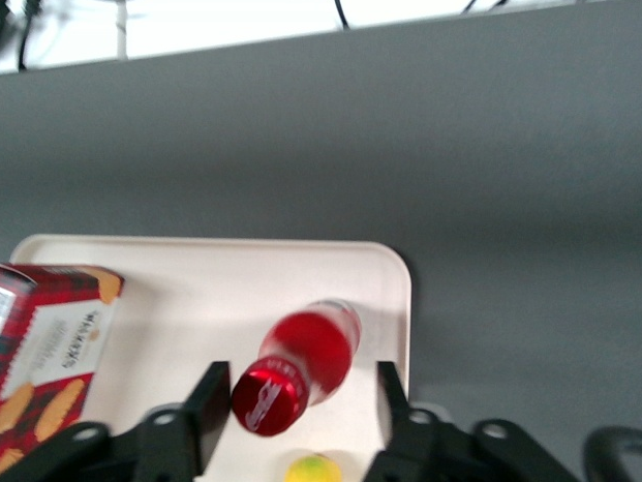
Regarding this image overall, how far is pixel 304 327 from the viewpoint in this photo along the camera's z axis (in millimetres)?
197

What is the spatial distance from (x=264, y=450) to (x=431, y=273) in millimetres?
203

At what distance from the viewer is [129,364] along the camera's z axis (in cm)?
35.9

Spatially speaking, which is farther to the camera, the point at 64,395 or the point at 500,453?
the point at 64,395

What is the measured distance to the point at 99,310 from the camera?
341mm

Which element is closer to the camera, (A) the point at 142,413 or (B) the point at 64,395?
(B) the point at 64,395

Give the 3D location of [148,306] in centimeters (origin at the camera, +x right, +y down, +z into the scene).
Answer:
(-15.7, 6.0, 36.1)

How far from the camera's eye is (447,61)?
336mm

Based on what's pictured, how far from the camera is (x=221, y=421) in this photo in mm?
138

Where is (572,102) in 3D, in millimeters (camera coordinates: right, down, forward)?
(202, -111, 316)

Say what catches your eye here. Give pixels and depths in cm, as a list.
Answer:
- tray [194, 294]: 35.5 cm
- bottle [310, 355]: 17.8 cm

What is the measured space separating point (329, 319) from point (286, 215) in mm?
148

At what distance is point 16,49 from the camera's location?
410 millimetres

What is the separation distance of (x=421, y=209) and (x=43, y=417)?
1.132ft

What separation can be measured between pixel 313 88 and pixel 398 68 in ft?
0.247

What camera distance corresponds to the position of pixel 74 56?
399 mm

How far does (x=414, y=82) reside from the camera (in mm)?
339

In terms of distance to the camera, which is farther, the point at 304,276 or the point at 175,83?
the point at 175,83
